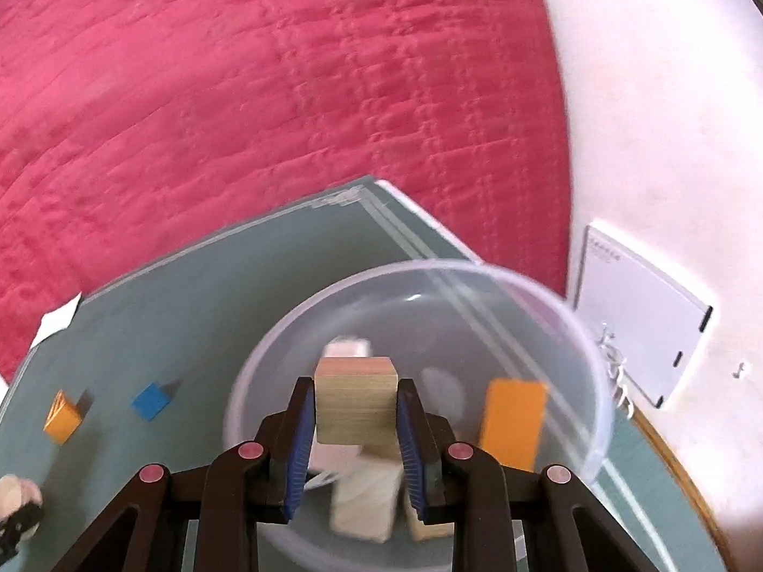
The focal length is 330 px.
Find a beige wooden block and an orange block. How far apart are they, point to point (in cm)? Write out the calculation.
Beige wooden block: at (356, 400), depth ≈ 11.6 cm
Orange block: at (511, 424), depth ≈ 14.0 cm
Difference across the image ≈ 7.9 cm
Depth difference = 14.0 - 11.6 = 2.4 cm
Straight-line distance = sqrt(difference across the image^2 + depth difference^2) = sqrt(7.9^2 + 2.4^2) = 8.3 cm
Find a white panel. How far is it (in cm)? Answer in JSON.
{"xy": [639, 324], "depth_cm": 57.4}
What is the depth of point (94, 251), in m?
0.509
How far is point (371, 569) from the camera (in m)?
0.102
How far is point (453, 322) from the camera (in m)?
0.246
